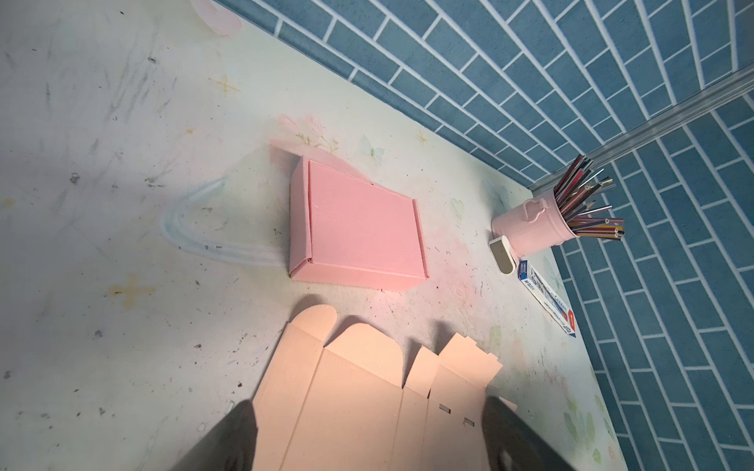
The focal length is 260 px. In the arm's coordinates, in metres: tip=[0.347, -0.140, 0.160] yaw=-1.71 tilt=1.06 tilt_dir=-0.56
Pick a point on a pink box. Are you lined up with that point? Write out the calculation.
Pink box: at (357, 244)
Spot straight below the gripper: (248, 404)
Gap right in the picture ≈ 0.068 m
Gap up in the picture ≈ 0.132 m
Picture right, in the arm's axes = (cos(yaw), sin(yaw)) = (cos(-1.71), sin(-1.71)) = (-0.139, -0.990)
Picture up, in the arm's axes = (-sin(yaw), cos(yaw)) = (0.990, -0.139)
Move = gap right × picture right + gap up × picture up = 0.068 × (-0.139, -0.990) + 0.132 × (0.990, -0.139) = (0.121, -0.086) m
Target = tip + move = (0.347, -0.140) + (0.121, -0.086) = (0.468, -0.226) m
Distance to move = √(0.121² + (-0.086)²) = 0.148 m
Lined up (within 0.02 m)? 0.148 ≥ 0.02, so no
